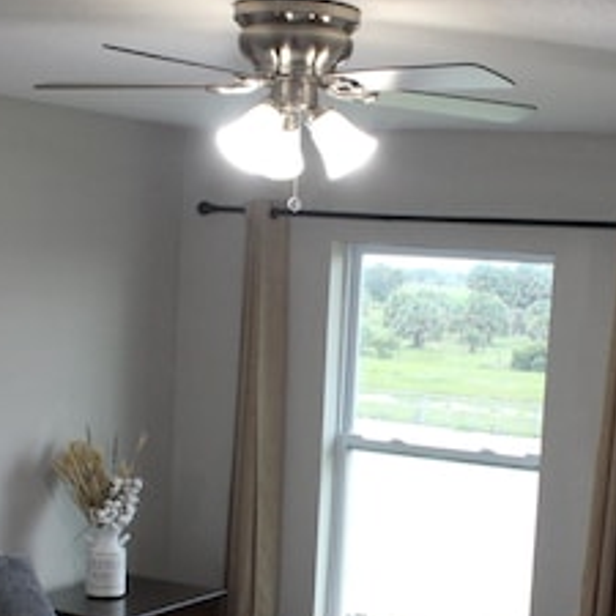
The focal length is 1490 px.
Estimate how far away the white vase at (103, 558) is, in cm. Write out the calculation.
Edge pixels: (108, 527), (104, 599)
Real size ≈ 26.3 cm
Apparent size = √((108 - 104)² + (599 - 527)²) = 72 px
Distance = focal length × real size / apparent size = 1490 × 26.3 / 72 = 544.3 cm
